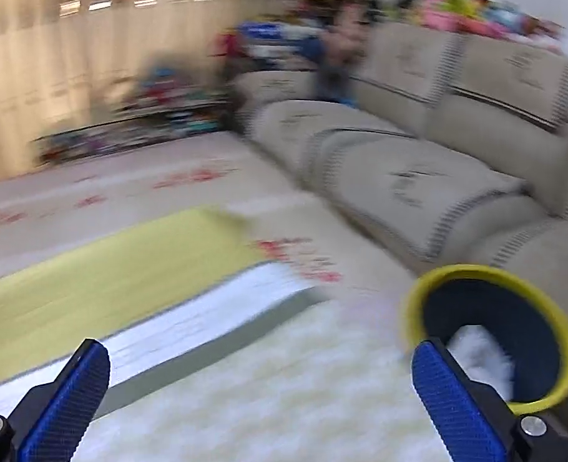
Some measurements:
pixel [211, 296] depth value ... 0.3 metres
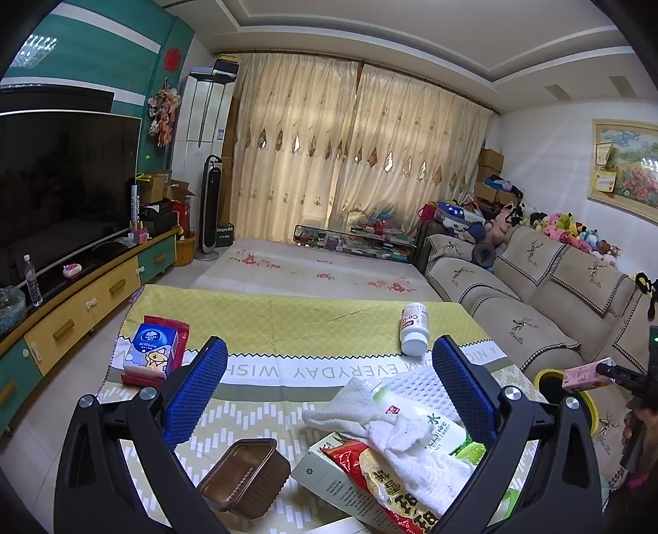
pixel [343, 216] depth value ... 2.9 metres
